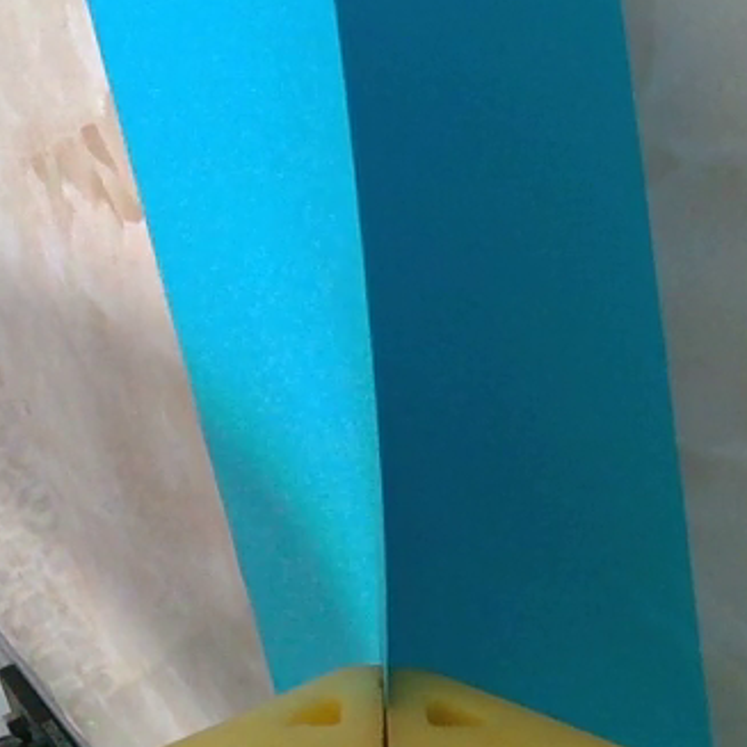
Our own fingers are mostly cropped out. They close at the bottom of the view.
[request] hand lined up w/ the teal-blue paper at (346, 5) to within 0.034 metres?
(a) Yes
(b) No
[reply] b
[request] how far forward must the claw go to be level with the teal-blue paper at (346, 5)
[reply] 11 millimetres.
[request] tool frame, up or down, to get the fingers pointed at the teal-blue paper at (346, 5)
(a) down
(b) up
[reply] b
